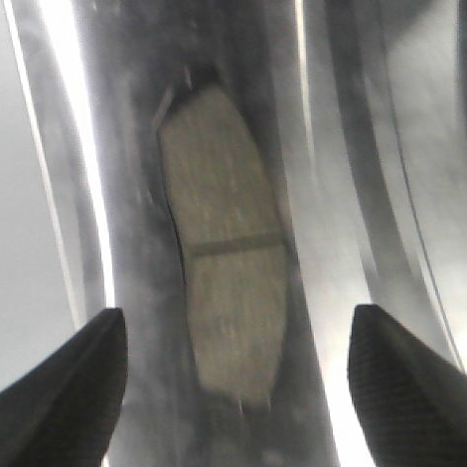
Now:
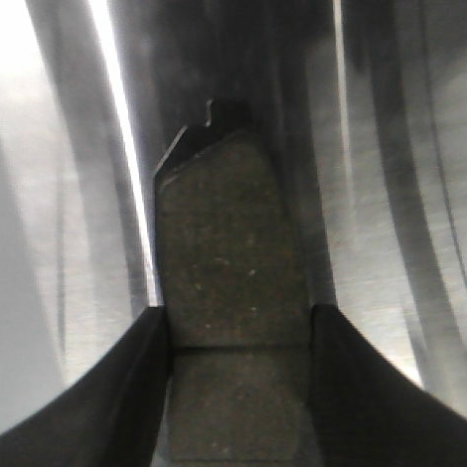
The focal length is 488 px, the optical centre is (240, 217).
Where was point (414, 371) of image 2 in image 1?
[367, 295]
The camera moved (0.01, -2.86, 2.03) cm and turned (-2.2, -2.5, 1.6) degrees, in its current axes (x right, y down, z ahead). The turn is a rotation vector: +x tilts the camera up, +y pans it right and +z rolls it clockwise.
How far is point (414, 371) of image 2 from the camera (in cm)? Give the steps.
Same point in image 1: (367, 295)
Lens distortion: small
Without the rotation = (367, 295) rotated by (2.2, 2.5, -1.6) degrees = (391, 273)
Disparity in y = 273 − 371 = -98 px
Pixels from centre = 273 − 217 = 56 px
Depth = (focal length × move down − pixels from centre × move ahead) / disparity = (488 × (-2.86) − 56 × 2.03) / (-98) = (-1395.68 − 113.68) / (-98) = -1509.36 / (-98) = 15.4 cm
